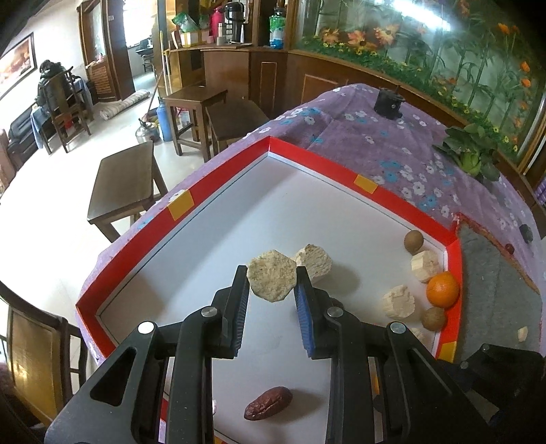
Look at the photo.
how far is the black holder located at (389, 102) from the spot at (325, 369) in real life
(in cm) Somewhere around 50.1 centimetres.
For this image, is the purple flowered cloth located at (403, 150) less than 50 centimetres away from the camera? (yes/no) Yes
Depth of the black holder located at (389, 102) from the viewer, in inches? That's 14.3 inches.
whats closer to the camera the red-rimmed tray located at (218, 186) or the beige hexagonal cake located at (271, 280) the beige hexagonal cake
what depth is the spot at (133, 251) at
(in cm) The depth is 13.7 centimetres.
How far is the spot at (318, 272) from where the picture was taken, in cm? Its depth is about 14.0 centimetres.
